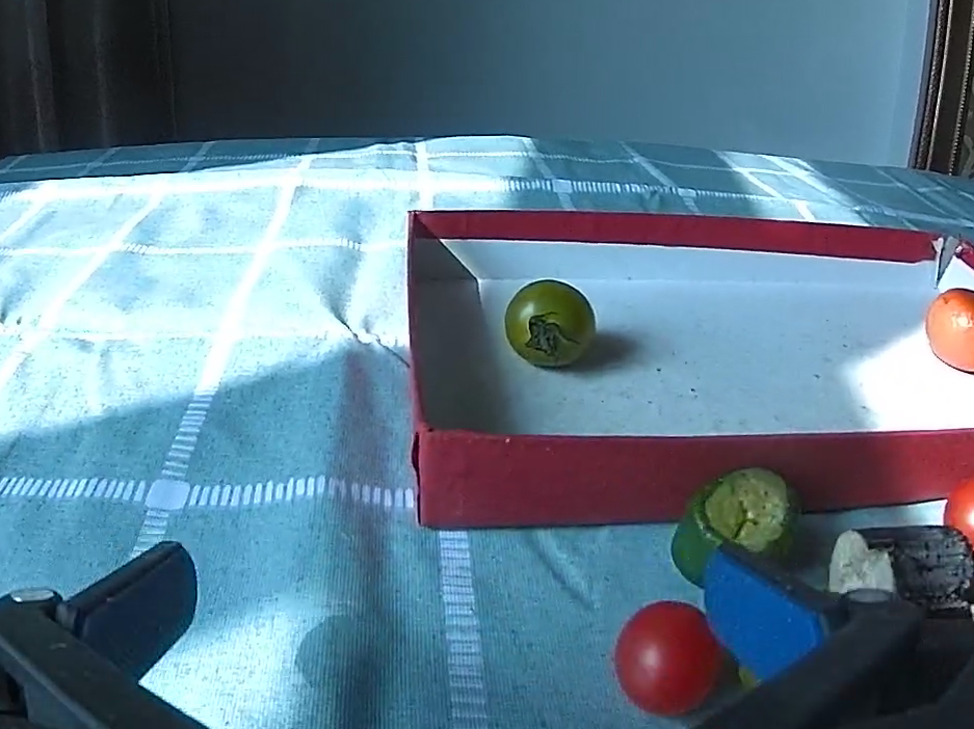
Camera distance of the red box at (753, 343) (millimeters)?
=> 327 mm, roughly.
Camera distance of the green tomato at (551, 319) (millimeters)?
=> 284 mm, roughly.
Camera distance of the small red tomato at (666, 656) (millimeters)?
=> 158 mm, roughly.
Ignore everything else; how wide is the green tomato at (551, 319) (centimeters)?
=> roughly 3.4 cm
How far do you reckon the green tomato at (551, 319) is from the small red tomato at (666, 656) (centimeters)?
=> Around 15.0 cm, point to point.
